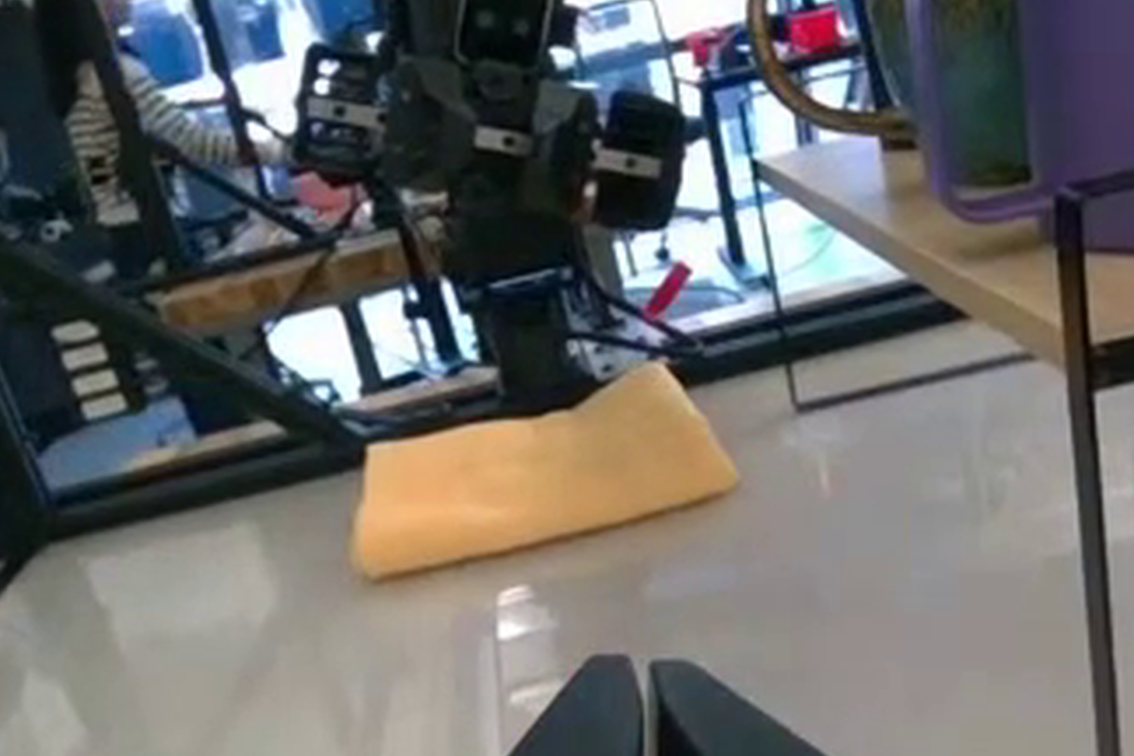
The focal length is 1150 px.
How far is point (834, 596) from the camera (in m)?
0.471
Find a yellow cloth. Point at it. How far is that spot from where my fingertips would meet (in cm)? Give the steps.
Where the fingertips would meet: at (676, 708), depth: about 10.9 cm
Yellow cloth: at (484, 491), depth: about 60.5 cm
Forward = object depth - fingertip depth = 60.5 - 10.9 = 49.6 cm
Right of the fingertips: about -5.3 cm
Down from the fingertips: about -3.0 cm
Distance = sqrt(forward^2 + right^2 + down^2) = sqrt(49.6^2 + (-5.3)^2 + (-3.0)^2) = 50.0 cm
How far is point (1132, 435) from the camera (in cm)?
54.5
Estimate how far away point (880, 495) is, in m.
0.548
